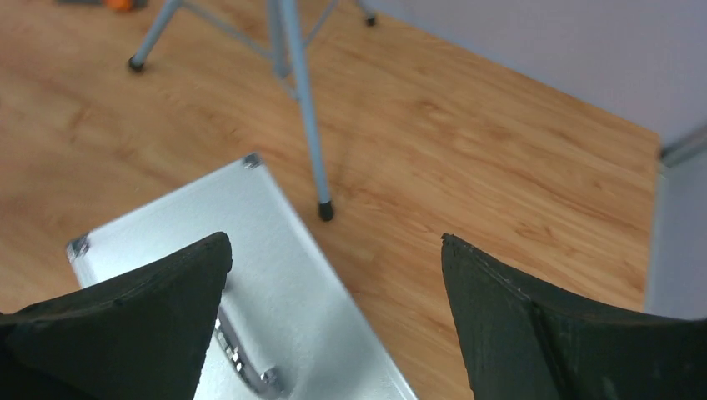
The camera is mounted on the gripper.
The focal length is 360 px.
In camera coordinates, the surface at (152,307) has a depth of 9.2 cm.
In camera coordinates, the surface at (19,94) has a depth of 47.5 cm.
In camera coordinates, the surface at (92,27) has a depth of 53.3 cm.
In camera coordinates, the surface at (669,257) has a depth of 48.7 cm.
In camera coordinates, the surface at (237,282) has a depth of 25.8 cm.
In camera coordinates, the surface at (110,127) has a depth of 47.2 cm.
